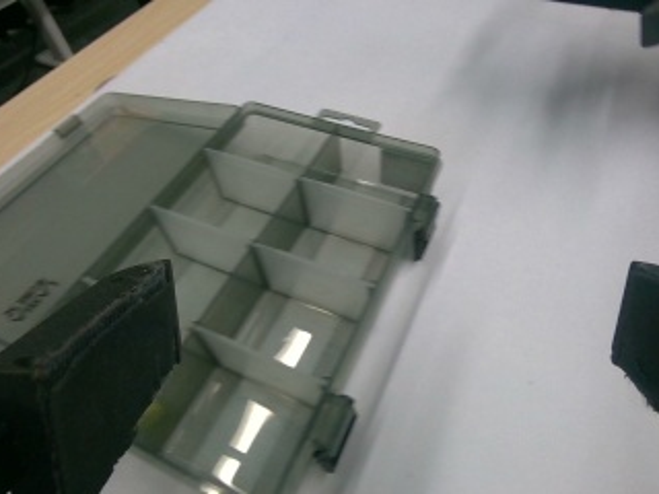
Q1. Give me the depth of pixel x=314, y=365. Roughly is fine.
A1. 9 inches

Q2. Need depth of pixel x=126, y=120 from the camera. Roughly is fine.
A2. 14 inches

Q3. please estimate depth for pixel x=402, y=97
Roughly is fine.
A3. 14 inches

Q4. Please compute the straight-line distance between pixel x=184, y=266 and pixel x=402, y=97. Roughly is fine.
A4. 8 inches

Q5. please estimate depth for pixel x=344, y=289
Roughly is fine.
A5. 8 inches

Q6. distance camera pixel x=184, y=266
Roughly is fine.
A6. 10 inches

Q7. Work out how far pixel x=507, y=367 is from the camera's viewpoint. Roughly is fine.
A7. 9 inches

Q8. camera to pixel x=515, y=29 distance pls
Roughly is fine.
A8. 16 inches

